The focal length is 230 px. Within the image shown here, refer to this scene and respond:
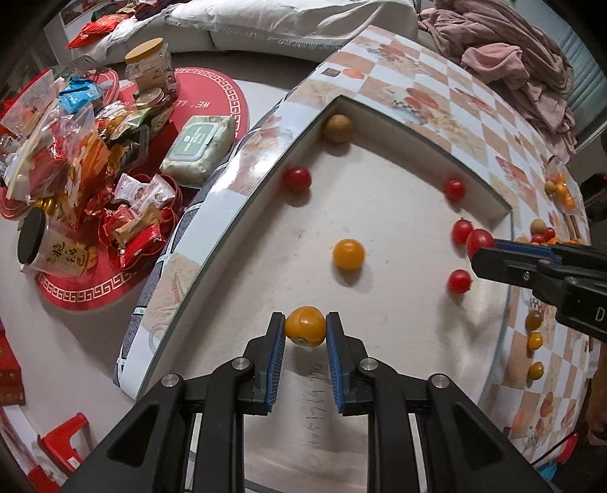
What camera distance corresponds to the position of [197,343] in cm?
13.5

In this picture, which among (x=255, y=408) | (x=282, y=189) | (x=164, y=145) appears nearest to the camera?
(x=255, y=408)

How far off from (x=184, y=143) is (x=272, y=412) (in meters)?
0.411

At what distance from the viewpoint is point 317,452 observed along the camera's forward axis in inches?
4.69

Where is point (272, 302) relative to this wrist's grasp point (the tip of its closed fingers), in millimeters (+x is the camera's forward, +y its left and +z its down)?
(17, 21, -7)

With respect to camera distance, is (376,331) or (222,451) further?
(376,331)

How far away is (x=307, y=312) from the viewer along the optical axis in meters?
0.114

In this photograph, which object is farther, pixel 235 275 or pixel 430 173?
pixel 430 173

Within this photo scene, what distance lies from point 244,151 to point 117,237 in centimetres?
27.9

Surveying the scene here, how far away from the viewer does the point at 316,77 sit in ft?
0.746

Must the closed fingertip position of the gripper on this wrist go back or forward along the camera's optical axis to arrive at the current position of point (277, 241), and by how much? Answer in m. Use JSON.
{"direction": "forward", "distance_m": 0.029}

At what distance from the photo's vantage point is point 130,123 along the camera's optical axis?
0.301 m

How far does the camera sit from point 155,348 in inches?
5.25

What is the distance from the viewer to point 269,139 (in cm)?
19.1

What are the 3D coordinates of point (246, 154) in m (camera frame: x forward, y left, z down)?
(0.184, 0.052, -0.091)

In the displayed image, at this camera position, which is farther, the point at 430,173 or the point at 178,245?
the point at 430,173

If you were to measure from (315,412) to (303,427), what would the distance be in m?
0.014

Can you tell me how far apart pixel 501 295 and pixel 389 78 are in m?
0.313

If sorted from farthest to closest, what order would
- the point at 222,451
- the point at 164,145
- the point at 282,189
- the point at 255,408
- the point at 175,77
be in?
the point at 175,77 → the point at 164,145 → the point at 282,189 → the point at 255,408 → the point at 222,451

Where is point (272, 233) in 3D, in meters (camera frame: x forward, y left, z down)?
(0.161, 0.023, -0.017)

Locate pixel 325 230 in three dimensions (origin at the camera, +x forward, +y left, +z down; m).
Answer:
(0.166, -0.014, -0.020)

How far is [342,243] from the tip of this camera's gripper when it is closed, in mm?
52

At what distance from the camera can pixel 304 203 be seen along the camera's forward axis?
171 millimetres

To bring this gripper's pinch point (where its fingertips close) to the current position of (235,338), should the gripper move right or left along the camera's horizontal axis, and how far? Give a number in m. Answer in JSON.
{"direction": "left", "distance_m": 0.044}

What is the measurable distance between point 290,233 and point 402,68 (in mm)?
363

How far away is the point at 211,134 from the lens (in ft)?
1.126

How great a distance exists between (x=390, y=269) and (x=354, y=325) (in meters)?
0.050
